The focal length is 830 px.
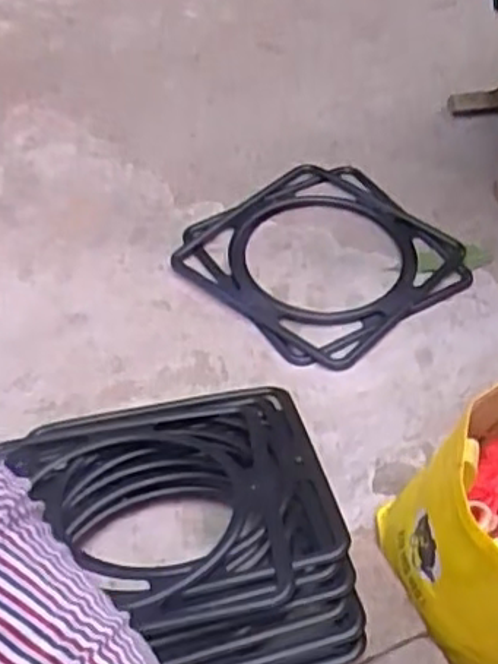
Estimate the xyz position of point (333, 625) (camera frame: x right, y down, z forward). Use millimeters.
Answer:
(77, 266, 743)

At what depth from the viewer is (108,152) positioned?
1463 mm

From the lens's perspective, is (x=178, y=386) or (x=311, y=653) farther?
(x=178, y=386)

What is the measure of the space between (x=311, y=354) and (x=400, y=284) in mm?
183

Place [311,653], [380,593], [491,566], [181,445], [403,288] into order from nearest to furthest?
[491,566] → [311,653] → [380,593] → [181,445] → [403,288]

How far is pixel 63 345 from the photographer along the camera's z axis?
1136 millimetres

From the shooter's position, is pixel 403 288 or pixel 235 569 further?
pixel 403 288

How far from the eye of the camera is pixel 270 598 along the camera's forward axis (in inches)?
30.07

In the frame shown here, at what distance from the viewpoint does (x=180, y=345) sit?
45.22 inches

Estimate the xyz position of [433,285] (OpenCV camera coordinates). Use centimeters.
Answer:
(26.3, -6.6, 117.8)

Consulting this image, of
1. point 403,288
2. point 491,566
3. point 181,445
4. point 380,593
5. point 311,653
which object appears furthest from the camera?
point 403,288

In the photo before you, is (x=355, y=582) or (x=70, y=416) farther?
(x=70, y=416)

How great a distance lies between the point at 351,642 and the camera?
734mm

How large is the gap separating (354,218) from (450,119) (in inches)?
14.41

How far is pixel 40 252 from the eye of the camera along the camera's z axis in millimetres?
1268

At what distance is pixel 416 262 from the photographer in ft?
4.009

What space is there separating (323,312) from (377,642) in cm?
51.0

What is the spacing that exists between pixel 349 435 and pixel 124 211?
56.8cm

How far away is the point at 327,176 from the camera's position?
4.470 ft

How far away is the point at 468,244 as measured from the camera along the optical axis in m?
1.224

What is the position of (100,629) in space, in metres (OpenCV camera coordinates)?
(-0.052, 0.104, 0.293)

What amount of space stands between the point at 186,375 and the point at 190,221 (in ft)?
1.082

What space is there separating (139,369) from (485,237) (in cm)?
54.1
